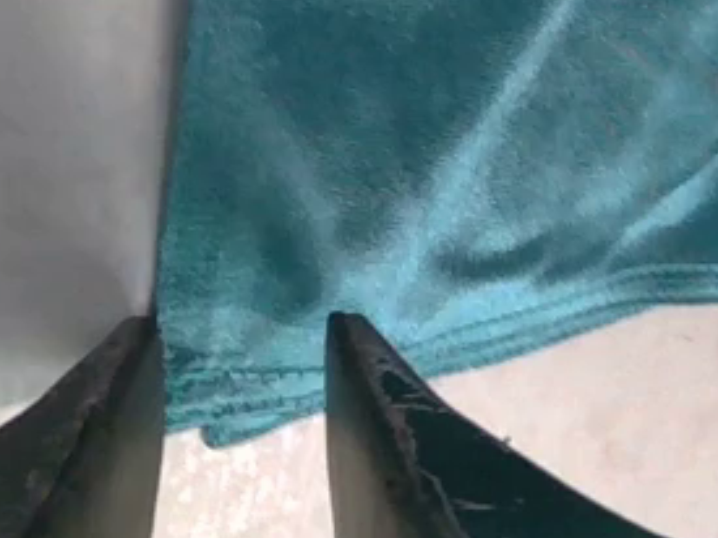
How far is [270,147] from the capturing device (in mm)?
144

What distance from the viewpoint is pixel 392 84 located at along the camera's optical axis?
15.2 centimetres

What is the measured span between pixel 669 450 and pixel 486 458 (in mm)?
189

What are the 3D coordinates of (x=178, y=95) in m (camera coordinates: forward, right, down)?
(0.134, -0.022, -0.021)

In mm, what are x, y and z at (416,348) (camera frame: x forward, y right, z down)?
(189, 9, 13)

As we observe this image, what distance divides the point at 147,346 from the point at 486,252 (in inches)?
2.50

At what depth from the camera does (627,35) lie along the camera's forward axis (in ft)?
0.586

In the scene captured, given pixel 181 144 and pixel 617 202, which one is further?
pixel 617 202

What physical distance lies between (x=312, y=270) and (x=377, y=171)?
17mm

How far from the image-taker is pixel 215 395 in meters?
0.162

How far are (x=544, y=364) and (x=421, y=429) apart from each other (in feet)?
0.398

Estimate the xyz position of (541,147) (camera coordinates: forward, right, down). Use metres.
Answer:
(0.179, 0.028, -0.019)

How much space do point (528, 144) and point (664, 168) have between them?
0.124ft

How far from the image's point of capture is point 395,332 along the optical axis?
18.1 centimetres

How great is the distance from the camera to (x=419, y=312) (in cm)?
18.1

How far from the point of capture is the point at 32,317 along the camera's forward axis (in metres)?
0.138

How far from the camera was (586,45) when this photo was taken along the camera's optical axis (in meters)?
0.173

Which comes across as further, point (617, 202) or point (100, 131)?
point (617, 202)

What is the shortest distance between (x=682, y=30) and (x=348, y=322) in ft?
0.271

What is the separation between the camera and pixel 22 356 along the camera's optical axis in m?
0.140
